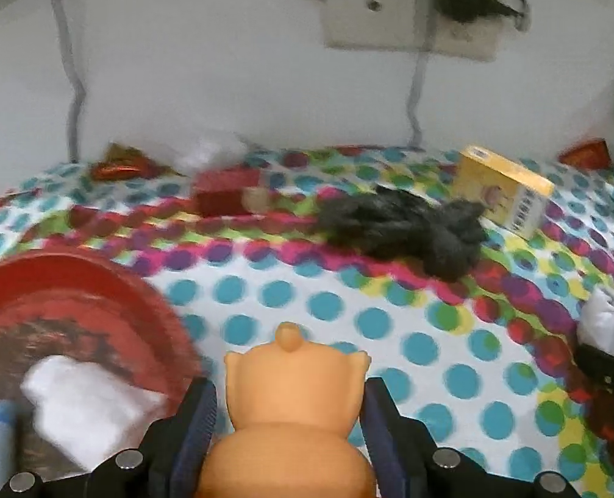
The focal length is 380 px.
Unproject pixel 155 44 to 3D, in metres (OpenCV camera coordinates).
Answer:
(-0.140, -0.201, 0.300)

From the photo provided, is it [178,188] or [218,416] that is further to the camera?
[178,188]

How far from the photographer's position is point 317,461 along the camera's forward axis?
0.08 metres

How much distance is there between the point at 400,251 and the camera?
28.0cm

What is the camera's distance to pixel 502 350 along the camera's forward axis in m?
0.22

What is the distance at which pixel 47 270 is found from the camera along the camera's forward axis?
248 millimetres

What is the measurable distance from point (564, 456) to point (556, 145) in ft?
1.22

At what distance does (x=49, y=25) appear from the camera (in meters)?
0.26

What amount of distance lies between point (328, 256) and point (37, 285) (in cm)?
24.3

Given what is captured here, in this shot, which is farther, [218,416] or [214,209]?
[214,209]

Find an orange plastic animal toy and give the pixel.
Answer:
[289,444]

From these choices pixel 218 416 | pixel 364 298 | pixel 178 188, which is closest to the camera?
pixel 218 416

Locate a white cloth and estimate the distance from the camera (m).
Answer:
(83, 414), 0.144 m

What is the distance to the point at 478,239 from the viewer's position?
0.26 metres

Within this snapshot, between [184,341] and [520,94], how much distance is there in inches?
16.03

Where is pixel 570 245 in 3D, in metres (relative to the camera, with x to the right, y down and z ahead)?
(0.247, -0.011, 0.291)

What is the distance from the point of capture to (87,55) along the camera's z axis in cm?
29.5

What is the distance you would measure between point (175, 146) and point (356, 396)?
356mm

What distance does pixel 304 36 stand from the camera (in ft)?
1.02
